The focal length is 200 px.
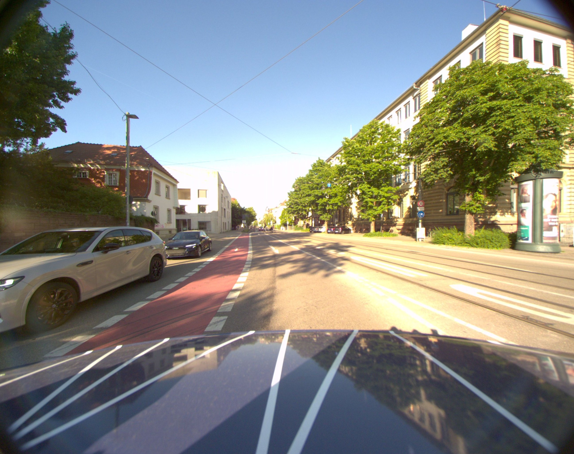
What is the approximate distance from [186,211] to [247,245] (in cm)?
3194

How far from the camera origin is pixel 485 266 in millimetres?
7970

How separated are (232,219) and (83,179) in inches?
2258

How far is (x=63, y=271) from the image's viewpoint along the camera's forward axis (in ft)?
11.4

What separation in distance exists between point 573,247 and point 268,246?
65.9 feet

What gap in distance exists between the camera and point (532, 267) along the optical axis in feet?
25.7

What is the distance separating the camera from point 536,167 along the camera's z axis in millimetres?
11165

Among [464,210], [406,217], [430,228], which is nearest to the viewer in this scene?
[464,210]

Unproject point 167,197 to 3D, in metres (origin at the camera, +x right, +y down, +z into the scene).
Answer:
(-16.23, -4.28, 27.06)

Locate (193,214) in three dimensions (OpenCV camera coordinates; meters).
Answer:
(-20.39, -3.21, 43.29)

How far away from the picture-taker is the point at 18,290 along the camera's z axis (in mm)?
2854

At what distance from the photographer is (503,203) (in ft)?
56.9

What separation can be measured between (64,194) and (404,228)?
109ft

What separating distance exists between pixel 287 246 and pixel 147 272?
11.0m

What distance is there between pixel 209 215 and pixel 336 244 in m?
34.1

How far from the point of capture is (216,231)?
44.2m

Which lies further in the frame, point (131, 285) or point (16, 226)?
point (16, 226)

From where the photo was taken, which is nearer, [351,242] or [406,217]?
[351,242]

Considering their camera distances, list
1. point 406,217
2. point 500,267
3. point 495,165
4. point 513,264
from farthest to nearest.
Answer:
1. point 406,217
2. point 495,165
3. point 513,264
4. point 500,267

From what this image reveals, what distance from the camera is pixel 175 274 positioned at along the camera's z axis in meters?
7.49

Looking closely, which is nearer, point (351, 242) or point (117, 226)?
point (117, 226)

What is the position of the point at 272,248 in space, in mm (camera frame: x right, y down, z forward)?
(-1138, 1425, 14713)

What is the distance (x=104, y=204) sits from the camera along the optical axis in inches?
562
